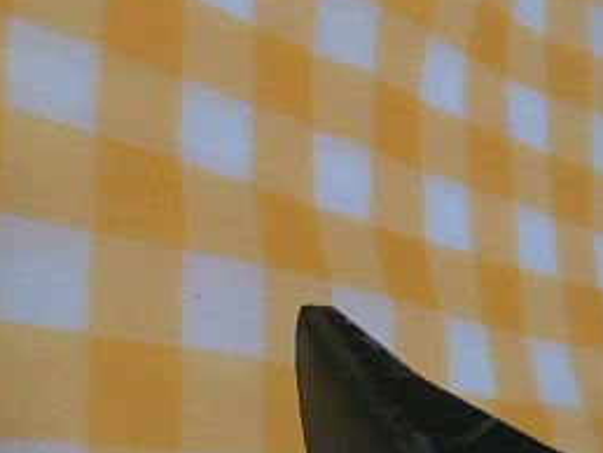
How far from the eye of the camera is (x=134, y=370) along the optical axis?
0.217 meters

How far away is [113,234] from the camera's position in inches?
8.77

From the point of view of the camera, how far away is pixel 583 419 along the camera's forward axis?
0.344 m

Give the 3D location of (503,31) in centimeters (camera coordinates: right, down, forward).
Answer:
(7.8, -7.6, 36.7)

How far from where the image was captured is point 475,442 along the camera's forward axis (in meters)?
0.091

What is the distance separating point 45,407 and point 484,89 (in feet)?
0.719

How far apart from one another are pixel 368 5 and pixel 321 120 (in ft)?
0.163

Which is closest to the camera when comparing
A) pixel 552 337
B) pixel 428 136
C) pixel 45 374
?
pixel 45 374

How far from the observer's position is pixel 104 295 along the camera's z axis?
0.217 metres

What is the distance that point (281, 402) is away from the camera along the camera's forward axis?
0.247 m

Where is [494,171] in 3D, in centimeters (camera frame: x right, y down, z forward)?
(7.0, -2.0, 34.8)

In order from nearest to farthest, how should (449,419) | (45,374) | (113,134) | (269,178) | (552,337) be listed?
(449,419), (45,374), (113,134), (269,178), (552,337)

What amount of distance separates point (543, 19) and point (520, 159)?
0.219 feet

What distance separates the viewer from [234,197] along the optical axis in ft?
0.833

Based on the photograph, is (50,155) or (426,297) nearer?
(50,155)

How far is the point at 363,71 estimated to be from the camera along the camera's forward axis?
0.303 meters

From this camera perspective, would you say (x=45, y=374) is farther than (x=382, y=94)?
No

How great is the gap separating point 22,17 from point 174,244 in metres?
0.068

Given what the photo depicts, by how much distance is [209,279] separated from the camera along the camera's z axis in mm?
240

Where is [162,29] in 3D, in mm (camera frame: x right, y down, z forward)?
(-38, -54, 248)

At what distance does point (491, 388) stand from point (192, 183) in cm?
13.3
